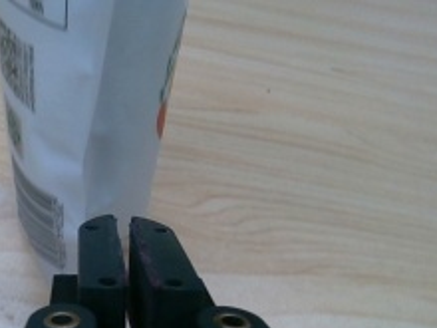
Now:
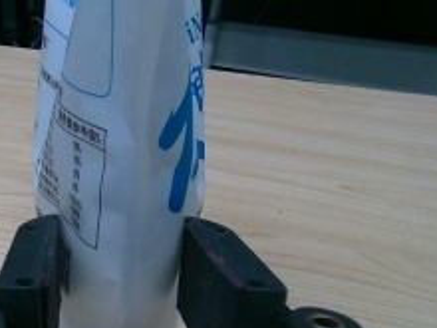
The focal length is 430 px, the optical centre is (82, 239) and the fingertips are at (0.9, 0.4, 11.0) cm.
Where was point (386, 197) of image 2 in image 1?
[378, 81]
